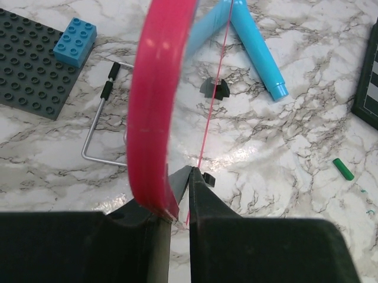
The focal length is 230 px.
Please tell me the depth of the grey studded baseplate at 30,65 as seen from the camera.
29.8 centimetres
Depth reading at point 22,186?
26.3 centimetres
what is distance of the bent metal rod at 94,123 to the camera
30.6 centimetres
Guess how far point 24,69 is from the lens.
29.4 centimetres
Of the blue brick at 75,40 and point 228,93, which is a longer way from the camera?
Point 228,93
